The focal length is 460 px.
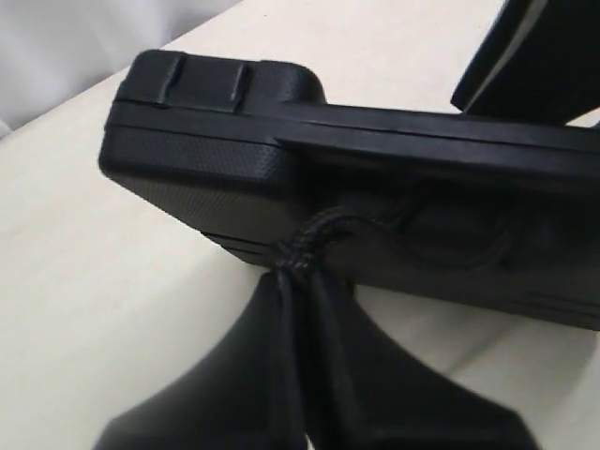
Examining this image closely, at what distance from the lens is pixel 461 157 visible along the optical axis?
13.4 centimetres

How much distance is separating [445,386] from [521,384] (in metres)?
0.277

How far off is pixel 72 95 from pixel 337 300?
1.583 feet

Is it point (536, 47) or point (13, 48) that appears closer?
point (536, 47)

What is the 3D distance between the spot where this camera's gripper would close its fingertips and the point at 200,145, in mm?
70

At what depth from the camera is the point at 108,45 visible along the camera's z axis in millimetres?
480

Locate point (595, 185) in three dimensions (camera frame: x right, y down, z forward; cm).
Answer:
(8.1, -0.5, 12.7)

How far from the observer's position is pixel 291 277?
4.36 inches

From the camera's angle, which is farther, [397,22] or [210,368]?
[397,22]

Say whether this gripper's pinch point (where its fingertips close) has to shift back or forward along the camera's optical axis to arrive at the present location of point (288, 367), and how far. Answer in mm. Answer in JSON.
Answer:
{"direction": "back", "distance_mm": 47}

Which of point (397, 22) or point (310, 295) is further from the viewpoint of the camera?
point (397, 22)

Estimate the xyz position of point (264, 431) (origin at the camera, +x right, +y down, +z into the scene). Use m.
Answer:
(-0.004, 0.025, 0.051)

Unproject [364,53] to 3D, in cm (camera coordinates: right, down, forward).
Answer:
(6.7, -15.2, 47.0)

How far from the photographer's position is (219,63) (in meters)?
0.162

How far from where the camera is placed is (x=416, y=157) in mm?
136

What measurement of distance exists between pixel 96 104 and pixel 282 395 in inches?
19.23

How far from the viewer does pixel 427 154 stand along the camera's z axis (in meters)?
0.136

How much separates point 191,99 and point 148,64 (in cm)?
2.4

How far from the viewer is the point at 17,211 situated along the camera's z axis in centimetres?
43.4

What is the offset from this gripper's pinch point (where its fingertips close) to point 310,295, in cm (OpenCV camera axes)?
(0.1, -1.2, -1.9)

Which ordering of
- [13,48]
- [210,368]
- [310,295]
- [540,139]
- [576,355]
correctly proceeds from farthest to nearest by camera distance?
[13,48] → [576,355] → [540,139] → [310,295] → [210,368]

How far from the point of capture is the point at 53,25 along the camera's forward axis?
0.433m

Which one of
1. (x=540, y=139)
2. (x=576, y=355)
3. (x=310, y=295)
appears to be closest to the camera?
(x=310, y=295)

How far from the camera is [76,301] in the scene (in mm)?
380

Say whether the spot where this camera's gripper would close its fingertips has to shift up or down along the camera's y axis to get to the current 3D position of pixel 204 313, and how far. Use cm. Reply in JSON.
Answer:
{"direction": "down", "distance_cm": 5.4}
